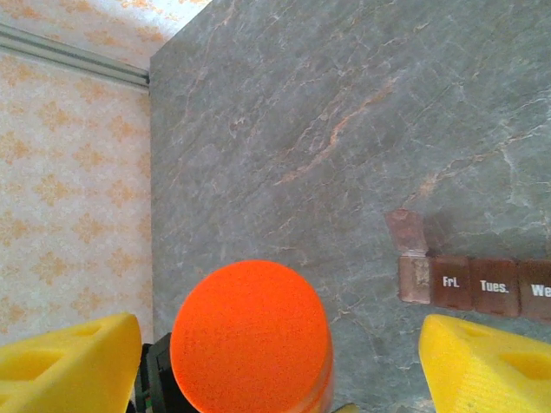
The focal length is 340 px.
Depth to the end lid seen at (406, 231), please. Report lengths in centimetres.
26.6 cm

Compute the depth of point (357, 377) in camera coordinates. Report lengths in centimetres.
33.0 cm

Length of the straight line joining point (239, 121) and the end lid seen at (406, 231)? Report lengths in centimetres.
29.6 cm

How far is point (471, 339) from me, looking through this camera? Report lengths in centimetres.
7.5 cm

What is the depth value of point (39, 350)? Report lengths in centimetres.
7.1 cm

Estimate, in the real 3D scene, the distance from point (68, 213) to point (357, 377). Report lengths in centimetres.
59.2 cm

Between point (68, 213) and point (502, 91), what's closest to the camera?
Point (502, 91)

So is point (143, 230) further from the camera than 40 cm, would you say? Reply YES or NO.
YES

